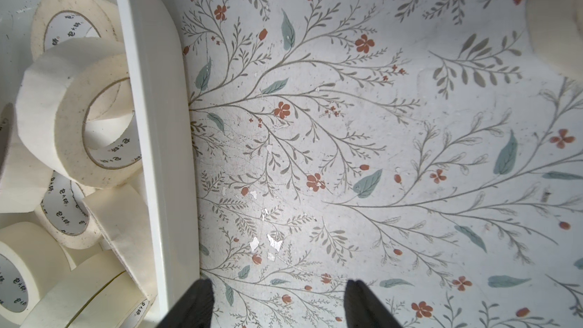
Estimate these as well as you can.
The tape roll at pixel <82, 65> — how far ahead of the fingertips along the approach axis? No need to be exact.
Answer:
11 cm
Find how much the tape roll at pixel <82, 65> is above or below the end effector axis, per the wrist camera. No need to be exact.
Answer:
7 cm up
Sideways move to line up with the tape roll at pixel <82, 65>, please. No need to be exact.
Answer:
14 cm to the left
